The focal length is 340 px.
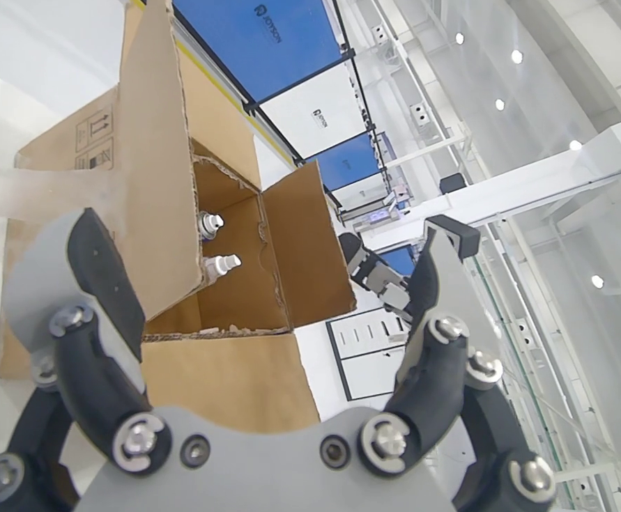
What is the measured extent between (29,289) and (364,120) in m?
4.029

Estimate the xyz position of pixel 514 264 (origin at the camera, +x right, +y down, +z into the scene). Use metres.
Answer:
(3.687, 0.138, 6.532)

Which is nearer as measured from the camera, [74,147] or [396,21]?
[74,147]

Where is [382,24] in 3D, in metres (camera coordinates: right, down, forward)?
(1.402, -4.363, 5.974)

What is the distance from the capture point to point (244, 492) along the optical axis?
0.058 meters

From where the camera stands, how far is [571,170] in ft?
15.843

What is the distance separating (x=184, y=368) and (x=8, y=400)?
16.9 cm

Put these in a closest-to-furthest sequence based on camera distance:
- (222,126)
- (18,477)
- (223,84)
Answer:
(18,477)
(222,126)
(223,84)

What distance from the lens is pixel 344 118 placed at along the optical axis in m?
3.625

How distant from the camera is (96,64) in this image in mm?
1270

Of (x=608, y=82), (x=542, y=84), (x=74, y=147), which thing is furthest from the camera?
(x=542, y=84)

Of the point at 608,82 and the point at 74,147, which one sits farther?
the point at 608,82

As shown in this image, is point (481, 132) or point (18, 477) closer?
point (18, 477)

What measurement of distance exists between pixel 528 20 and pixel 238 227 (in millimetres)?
6877

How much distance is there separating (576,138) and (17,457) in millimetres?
6737

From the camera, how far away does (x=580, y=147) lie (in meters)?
4.804

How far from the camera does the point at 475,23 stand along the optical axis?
224.95 inches

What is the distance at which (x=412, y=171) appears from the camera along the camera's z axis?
649.5 cm

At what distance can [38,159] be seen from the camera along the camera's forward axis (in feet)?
0.965

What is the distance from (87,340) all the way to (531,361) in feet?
25.385

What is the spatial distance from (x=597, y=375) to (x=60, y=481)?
802.2 cm

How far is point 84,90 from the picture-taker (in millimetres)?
1172

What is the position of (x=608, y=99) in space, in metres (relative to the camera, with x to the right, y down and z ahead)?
(4.154, -2.157, 4.629)
